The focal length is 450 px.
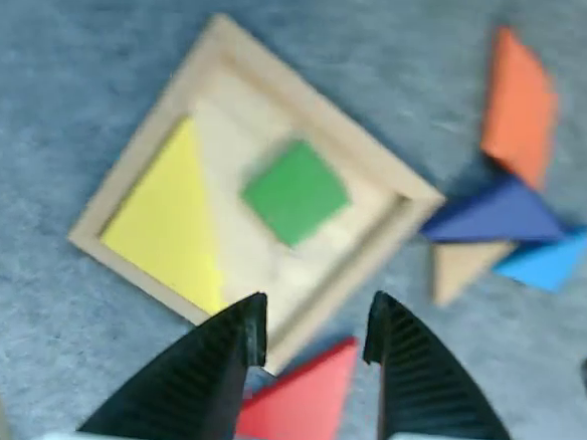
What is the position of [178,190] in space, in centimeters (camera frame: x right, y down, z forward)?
(-5.0, -1.3, 19.8)

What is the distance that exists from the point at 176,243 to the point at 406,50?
12.9cm

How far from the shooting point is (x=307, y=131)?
0.196m

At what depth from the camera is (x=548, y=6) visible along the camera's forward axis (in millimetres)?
179

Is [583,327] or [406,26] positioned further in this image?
[583,327]

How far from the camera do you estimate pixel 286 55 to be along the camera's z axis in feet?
0.614

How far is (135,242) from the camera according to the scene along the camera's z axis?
208mm

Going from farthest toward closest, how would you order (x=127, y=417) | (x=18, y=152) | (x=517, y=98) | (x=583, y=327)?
(x=583, y=327) > (x=18, y=152) > (x=517, y=98) > (x=127, y=417)

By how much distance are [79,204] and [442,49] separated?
6.80 inches

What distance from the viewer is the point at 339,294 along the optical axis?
217 millimetres

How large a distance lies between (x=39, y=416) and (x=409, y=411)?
0.791ft

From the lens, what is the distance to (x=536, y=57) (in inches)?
7.32

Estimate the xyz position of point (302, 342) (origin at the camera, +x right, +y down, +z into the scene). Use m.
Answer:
(0.004, 0.061, 0.225)

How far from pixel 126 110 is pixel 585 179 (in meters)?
0.204

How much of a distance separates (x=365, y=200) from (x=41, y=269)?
0.159 metres

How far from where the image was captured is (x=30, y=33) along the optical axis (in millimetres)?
186

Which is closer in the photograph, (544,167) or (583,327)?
(544,167)

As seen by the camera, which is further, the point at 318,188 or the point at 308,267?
the point at 308,267

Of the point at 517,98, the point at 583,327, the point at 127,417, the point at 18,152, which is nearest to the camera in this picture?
the point at 127,417

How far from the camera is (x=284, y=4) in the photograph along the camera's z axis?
181mm

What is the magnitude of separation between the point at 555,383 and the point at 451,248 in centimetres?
10.2

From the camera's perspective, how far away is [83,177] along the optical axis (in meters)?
0.206

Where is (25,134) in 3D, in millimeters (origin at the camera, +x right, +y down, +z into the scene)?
(-117, -38, 200)
